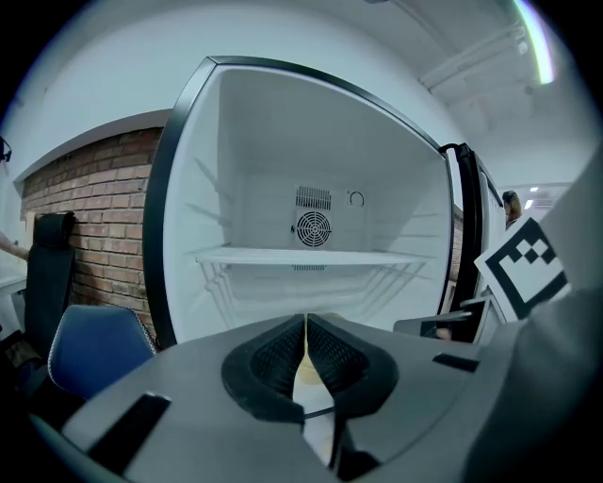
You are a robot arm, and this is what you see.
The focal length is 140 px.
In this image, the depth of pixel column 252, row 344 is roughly 6.1 centimetres.
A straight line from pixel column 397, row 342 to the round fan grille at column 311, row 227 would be 28.6 centimetres long.
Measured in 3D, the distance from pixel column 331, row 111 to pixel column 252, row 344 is 24.2 centimetres.
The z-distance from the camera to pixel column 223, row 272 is 21.9 centimetres.
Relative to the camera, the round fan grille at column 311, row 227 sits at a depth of 32.8 centimetres.
